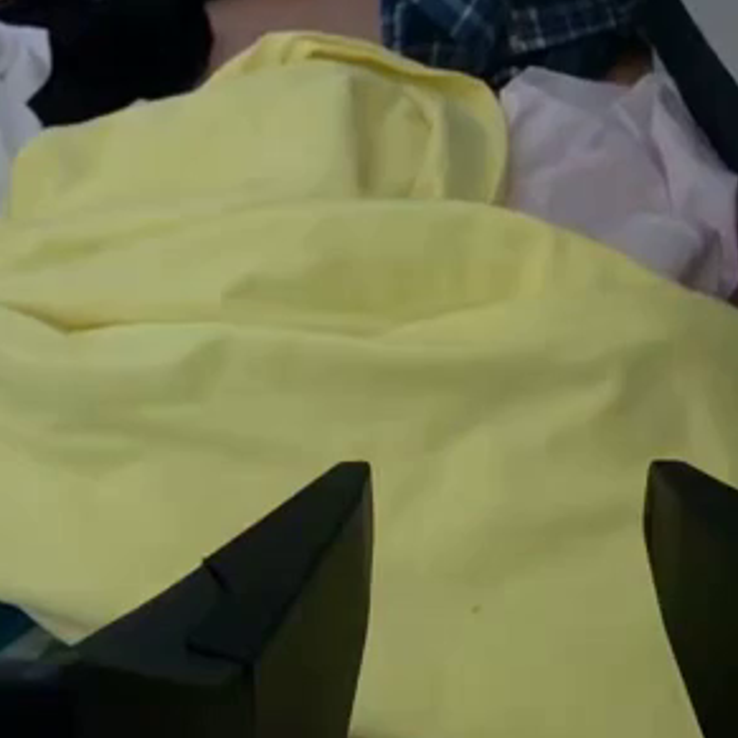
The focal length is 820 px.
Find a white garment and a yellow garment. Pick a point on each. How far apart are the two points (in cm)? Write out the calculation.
White garment: pixel (617, 173), depth ≈ 34.7 cm
Yellow garment: pixel (224, 320), depth ≈ 26.2 cm
Offset in the image plane ≈ 15.9 cm
Depth offset = 34.7 - 26.2 = 8.5 cm
Straight-line distance = sqrt(offset in the image plane^2 + depth offset^2) = sqrt(15.9^2 + 8.5^2) = 18.0 cm
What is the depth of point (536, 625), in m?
0.216
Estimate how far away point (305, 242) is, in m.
0.275
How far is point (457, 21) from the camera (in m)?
0.425
